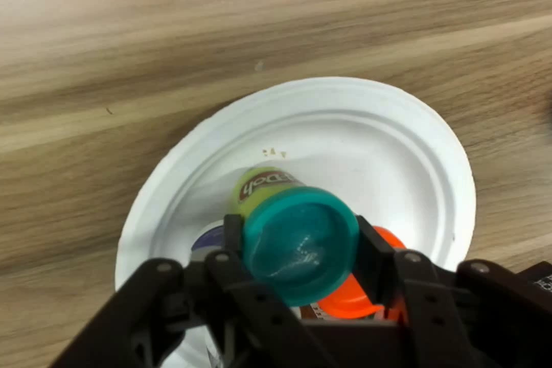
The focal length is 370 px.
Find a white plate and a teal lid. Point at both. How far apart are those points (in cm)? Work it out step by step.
White plate: at (369, 144), depth ≈ 21.1 cm
Teal lid: at (300, 228), depth ≈ 15.7 cm
Gap in the image plane ≈ 6.4 cm
Depth gap = 21.1 - 15.7 = 5.4 cm
Total distance = √(gap in the image plane² + depth gap²) = √(6.4² + 5.4²) = 8.4 cm
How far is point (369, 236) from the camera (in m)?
0.144
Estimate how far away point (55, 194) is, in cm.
19.0
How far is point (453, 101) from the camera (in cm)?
21.6
